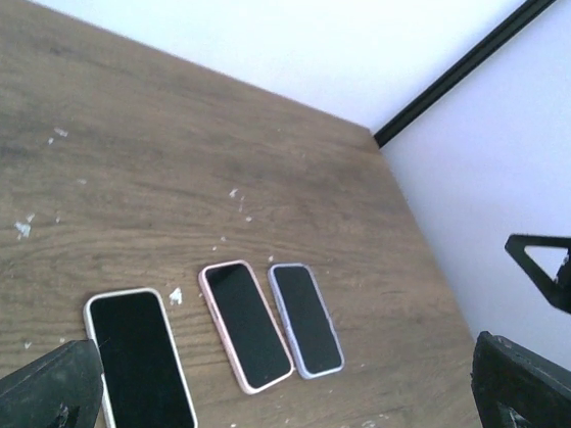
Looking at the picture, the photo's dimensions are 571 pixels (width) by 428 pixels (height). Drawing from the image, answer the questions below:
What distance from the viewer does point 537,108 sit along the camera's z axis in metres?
0.800

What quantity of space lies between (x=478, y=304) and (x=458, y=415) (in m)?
0.278

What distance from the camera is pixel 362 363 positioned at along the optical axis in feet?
1.840

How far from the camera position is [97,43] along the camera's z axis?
0.589 metres

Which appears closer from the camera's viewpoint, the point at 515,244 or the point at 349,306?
the point at 515,244

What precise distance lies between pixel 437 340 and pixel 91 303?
58.1 centimetres

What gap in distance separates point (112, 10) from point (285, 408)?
1.994 feet

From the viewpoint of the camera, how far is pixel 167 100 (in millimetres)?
614

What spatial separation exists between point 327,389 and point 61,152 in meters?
0.425

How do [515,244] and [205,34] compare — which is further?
[205,34]

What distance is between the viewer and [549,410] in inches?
2.67

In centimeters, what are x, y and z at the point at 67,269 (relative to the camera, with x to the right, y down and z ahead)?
(-21.2, 5.4, 38.6)

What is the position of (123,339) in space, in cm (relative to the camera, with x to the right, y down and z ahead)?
(-15.2, 11.7, 37.0)

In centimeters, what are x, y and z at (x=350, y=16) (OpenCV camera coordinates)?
(11.9, -36.1, 73.0)

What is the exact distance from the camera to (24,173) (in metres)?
0.412

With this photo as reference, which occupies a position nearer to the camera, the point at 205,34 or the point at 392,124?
the point at 205,34

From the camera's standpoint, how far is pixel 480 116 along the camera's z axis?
88.6 centimetres

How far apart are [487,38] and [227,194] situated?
696mm

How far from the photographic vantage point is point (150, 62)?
2.100 ft

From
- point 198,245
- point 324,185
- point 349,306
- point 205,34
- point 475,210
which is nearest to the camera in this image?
point 198,245

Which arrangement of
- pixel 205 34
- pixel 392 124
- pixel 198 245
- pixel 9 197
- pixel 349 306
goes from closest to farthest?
pixel 9 197, pixel 198 245, pixel 349 306, pixel 205 34, pixel 392 124

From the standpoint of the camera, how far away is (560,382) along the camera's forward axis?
6.7 centimetres

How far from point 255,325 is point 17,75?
41.2cm
